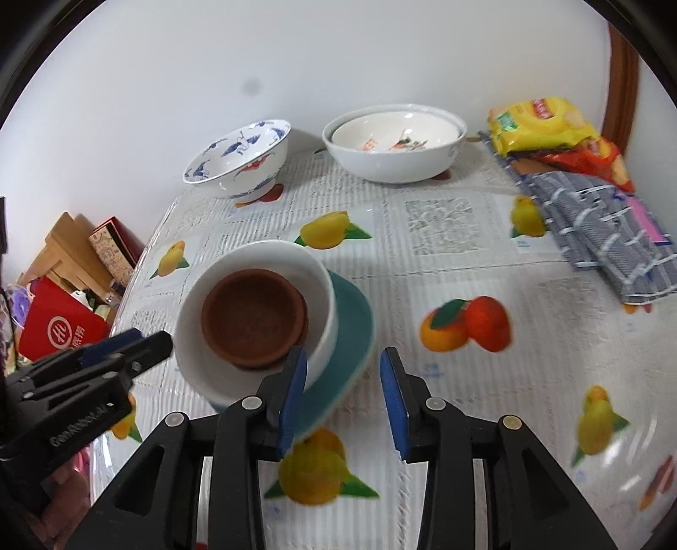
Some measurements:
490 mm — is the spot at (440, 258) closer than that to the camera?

yes

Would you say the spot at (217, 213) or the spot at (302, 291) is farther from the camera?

The more distant is the spot at (217, 213).

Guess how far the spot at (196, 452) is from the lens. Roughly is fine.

62 mm or so.

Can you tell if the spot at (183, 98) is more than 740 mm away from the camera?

no

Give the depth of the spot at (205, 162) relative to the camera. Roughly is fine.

That's 362 mm.

